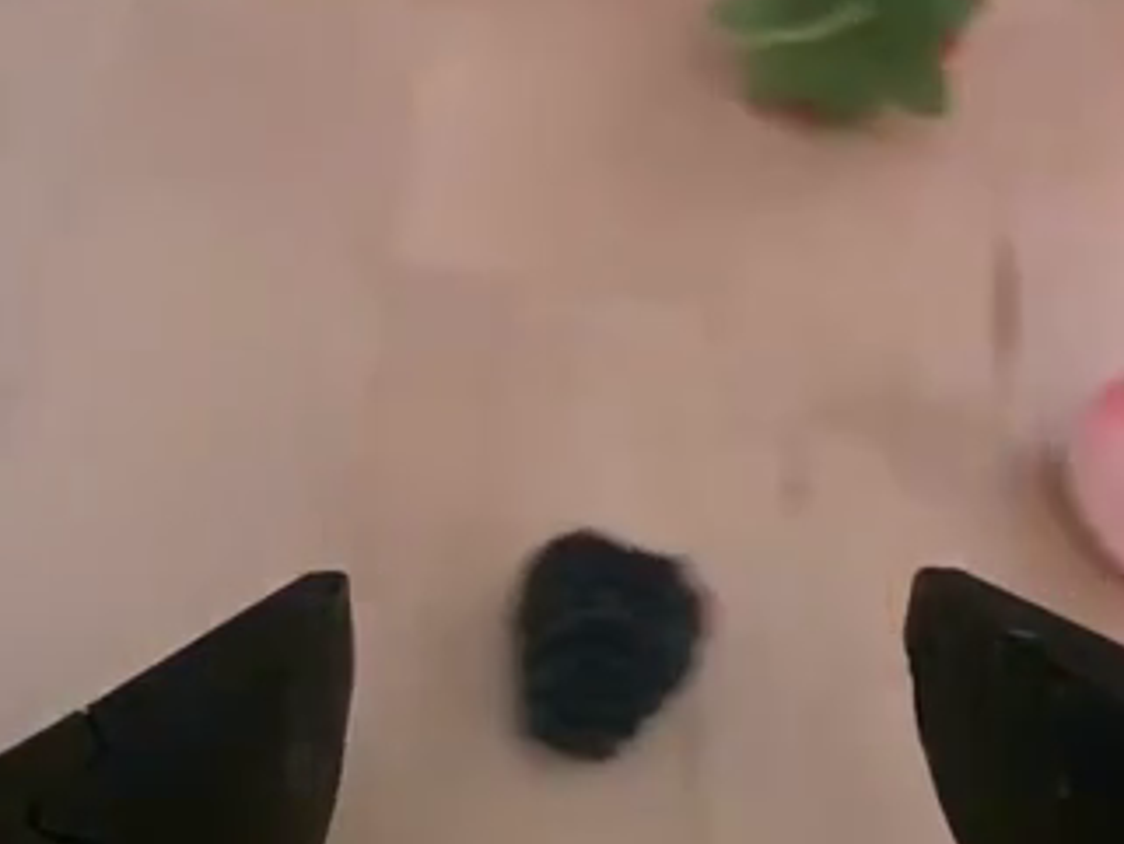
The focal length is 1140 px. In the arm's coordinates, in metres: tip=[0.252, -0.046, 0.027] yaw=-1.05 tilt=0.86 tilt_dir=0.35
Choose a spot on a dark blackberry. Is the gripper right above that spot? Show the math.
Dark blackberry: pixel (604, 635)
Going straight down, the gripper lands at: (560, 683)
Gap right in the picture ≈ 0.005 m
Gap up in the picture ≈ 0.005 m
Picture right, in the arm's axes = (cos(yaw), sin(yaw)) = (cos(-1.05), sin(-1.05)) = (0.498, -0.867)
Picture up, in the arm's axes = (-sin(yaw), cos(yaw)) = (0.867, 0.498)
Move = gap right · picture right + gap up · picture up = 0.005 · (0.498, -0.867) + 0.005 · (0.867, 0.498) = (0.007, -0.002) m
Target = tip + move = (0.252, -0.046) + (0.007, -0.002) = (0.259, -0.048) m
Length of the move = √(0.007² + (-0.002)²) = 0.007 m
Lined up (within 0.02 m)? 0.007 < 0.02, so yes
